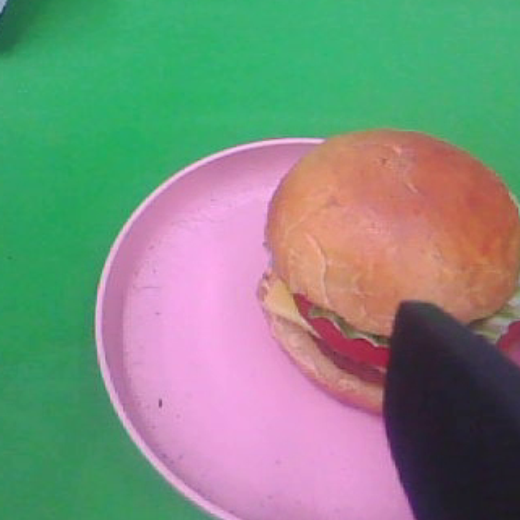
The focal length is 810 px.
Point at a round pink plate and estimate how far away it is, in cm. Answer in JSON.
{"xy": [191, 383], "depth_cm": 36.8}
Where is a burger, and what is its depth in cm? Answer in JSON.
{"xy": [394, 243], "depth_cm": 31.2}
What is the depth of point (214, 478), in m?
0.339
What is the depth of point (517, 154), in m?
0.454
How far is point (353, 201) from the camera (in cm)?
32.3
